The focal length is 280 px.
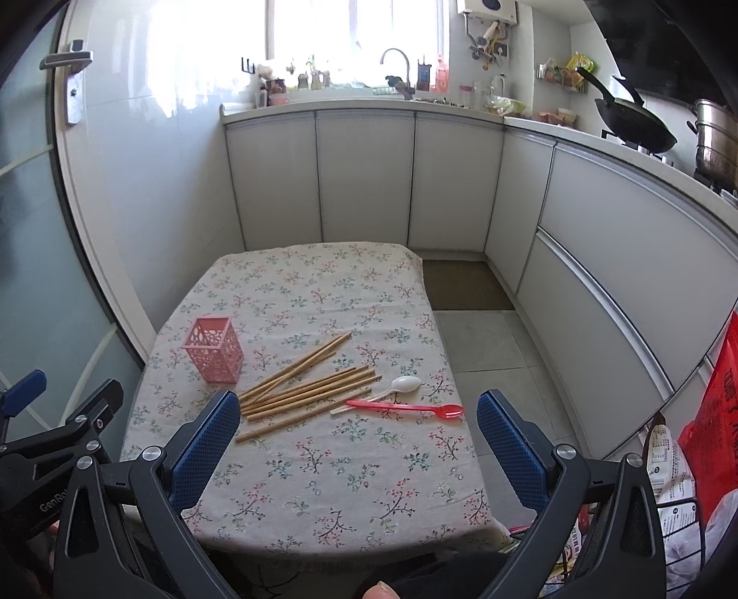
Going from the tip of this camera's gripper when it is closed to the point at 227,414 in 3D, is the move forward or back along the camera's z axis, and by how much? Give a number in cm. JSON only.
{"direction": "back", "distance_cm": 3.0}

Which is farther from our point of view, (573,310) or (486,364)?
(486,364)

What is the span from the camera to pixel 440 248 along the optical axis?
1.338 metres

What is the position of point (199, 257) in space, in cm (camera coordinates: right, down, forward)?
(-59.4, -19.7, 91.3)

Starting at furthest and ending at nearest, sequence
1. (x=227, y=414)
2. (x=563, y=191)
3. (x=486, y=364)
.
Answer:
1. (x=486, y=364)
2. (x=563, y=191)
3. (x=227, y=414)

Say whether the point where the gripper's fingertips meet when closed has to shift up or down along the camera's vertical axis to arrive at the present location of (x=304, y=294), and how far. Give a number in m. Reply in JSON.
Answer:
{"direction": "up", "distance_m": 0.077}

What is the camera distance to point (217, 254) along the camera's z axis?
41.23 inches

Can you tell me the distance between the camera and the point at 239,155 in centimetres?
102.4

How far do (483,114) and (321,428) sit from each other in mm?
1250

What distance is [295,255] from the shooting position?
0.801 metres

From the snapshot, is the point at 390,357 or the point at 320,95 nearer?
the point at 390,357

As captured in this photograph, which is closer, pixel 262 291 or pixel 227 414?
pixel 227 414

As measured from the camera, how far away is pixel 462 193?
45.15 inches

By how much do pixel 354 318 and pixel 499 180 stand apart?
1.005 m

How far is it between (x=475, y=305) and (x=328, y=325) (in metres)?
0.787

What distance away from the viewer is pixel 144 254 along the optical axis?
0.603 m

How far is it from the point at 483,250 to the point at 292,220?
0.958 metres

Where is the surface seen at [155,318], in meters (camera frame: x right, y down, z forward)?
(-0.596, 0.022, 0.668)

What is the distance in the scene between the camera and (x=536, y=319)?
2.950 ft

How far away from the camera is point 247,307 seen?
63.7 cm

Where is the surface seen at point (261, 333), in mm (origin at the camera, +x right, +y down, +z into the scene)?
(-208, 47, 569)

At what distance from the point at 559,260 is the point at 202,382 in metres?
1.013

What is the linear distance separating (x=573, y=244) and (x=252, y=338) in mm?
898

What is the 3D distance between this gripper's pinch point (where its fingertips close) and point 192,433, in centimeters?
7.8

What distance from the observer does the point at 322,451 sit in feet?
1.247

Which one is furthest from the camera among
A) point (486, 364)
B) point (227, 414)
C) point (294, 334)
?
point (486, 364)

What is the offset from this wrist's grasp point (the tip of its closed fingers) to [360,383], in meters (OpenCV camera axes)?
(-0.001, 0.087, 0.344)
